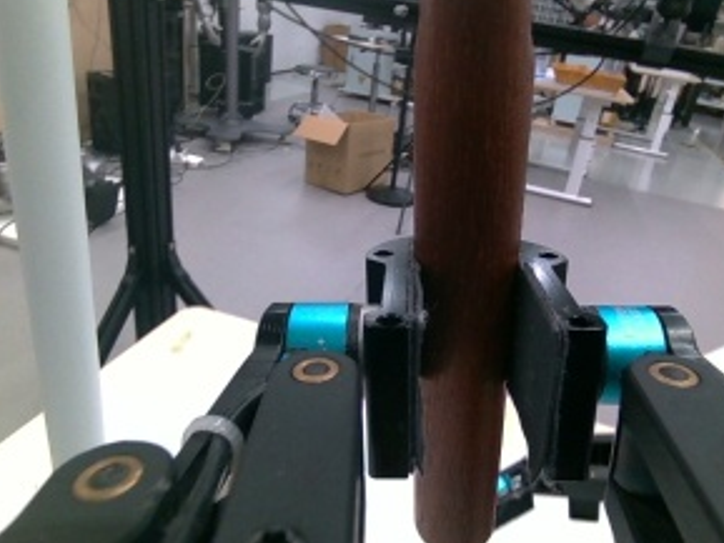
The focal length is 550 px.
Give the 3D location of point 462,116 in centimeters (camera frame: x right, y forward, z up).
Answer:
(1.6, 8.3, 2.4)

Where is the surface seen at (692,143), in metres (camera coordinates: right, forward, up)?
(3.321, 5.142, 1.283)

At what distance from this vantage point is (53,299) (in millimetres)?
182

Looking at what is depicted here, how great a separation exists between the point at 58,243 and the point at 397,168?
2911 millimetres

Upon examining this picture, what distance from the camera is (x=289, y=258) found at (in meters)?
2.183

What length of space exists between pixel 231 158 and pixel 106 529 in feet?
10.775

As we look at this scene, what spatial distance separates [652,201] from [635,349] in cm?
396.3

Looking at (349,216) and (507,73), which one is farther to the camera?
(349,216)

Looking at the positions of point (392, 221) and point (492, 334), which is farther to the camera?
point (392, 221)

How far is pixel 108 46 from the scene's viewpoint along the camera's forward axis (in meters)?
2.991

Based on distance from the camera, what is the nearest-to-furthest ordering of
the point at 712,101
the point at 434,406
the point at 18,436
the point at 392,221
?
1. the point at 434,406
2. the point at 18,436
3. the point at 392,221
4. the point at 712,101

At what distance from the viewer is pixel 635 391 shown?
68 mm

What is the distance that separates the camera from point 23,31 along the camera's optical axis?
14.9 centimetres

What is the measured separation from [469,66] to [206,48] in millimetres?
3871

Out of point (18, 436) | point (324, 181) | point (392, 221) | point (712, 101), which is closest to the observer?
point (18, 436)

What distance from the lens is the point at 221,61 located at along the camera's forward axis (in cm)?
356.5

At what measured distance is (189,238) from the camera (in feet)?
7.383

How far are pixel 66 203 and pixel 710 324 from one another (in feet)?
8.156

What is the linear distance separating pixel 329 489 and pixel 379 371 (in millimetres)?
26

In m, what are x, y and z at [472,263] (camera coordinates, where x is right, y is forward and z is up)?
(0.019, 0.090, 0.001)

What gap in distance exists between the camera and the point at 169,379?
57.0 centimetres

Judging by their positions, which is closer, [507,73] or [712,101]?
[507,73]

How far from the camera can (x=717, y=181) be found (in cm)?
415.9
